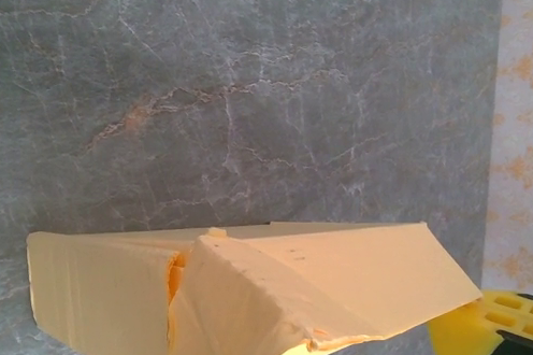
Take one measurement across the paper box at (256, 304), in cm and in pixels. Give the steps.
Real size: about 19.0 cm
Endpoints: (34, 314), (479, 296)
Apparent size = sqrt((479 - 34)^2 + (314 - 296)^2) = 445 px
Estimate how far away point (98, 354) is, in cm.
14.8
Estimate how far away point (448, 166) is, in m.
0.48
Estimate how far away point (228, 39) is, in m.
0.24
